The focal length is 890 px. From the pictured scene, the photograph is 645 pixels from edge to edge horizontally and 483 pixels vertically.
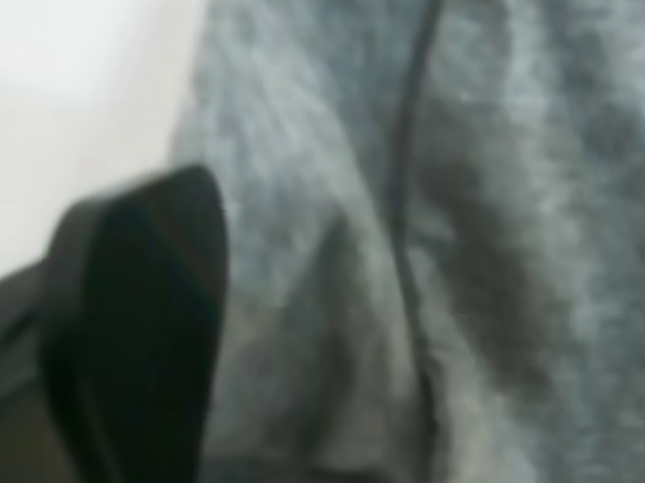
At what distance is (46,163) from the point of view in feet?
0.56

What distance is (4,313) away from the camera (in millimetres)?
90

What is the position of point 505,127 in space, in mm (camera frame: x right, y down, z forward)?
(29, -18, 138)

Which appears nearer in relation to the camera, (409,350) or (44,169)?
(409,350)

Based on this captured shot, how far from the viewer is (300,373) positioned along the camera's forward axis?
0.14 m

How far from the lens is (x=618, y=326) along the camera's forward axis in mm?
140

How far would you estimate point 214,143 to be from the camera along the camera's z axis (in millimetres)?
128

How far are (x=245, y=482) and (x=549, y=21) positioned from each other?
94mm

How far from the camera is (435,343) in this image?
0.14 metres

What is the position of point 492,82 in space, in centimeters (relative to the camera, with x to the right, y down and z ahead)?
(2.7, -2.5, 13.8)

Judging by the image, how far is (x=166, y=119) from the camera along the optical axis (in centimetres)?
16.3

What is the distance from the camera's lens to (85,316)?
0.09 m

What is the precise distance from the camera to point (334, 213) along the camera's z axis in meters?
0.13

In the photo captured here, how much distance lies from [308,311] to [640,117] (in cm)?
6.0

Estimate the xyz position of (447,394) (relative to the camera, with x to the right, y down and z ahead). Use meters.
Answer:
(0.019, 0.024, 0.134)

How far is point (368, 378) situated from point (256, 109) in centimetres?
4.3

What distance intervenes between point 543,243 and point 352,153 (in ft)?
0.11

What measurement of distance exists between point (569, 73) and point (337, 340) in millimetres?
55

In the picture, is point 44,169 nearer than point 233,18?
No

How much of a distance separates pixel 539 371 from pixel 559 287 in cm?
1.5
